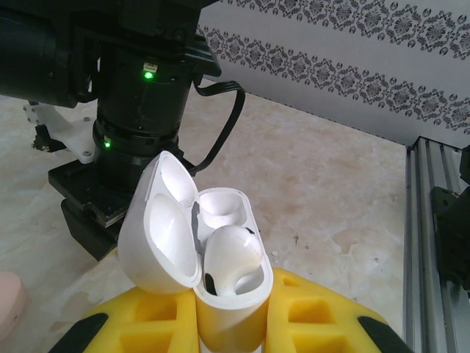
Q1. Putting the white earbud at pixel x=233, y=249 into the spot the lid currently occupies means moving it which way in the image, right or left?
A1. Left

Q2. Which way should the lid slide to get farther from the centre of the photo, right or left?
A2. Left

